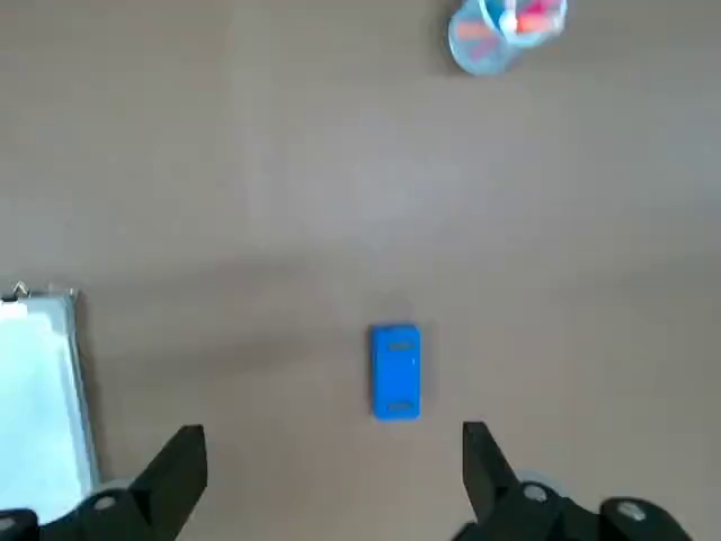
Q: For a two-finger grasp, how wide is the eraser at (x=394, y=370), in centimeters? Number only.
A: 5.9
